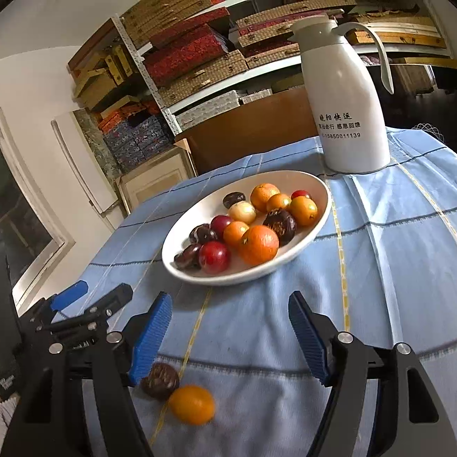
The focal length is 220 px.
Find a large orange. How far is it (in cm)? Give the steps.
Position in the image: (258, 244)
Edges: (249, 265), (268, 227)
Span in pixels = sqrt((268 - 249)**2 + (265 - 227)**2) = 42 px
Physical span ~ 4.5 cm
Depth = focal length * physical span / span in pixels = 220 * 4.5 / 42 = 23.6 cm
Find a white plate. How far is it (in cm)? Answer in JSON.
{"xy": [321, 186], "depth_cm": 28.1}
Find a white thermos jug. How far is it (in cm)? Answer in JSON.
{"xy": [346, 102], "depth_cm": 26.0}
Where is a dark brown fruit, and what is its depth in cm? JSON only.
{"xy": [160, 380], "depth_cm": 16.2}
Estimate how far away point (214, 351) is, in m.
0.193
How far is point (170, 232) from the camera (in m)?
0.358
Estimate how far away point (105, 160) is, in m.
1.381
